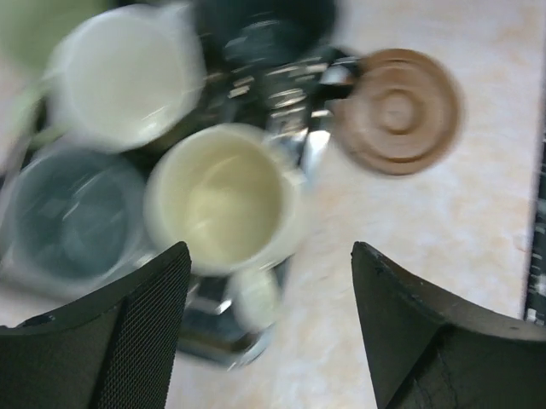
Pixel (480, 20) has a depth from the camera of 333mm.
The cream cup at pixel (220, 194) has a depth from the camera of 320mm.
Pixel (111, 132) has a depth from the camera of 214mm.
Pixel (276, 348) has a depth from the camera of 307mm.
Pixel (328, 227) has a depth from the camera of 317mm.
